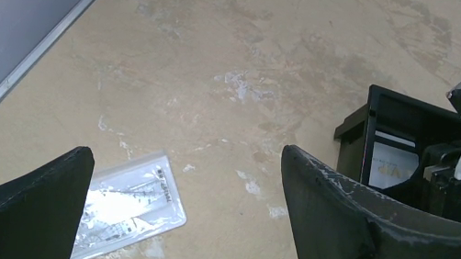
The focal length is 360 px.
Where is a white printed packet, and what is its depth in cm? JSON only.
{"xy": [128, 206], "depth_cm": 36.5}
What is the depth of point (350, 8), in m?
0.509
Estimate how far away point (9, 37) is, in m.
0.409
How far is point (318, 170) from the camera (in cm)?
11.0
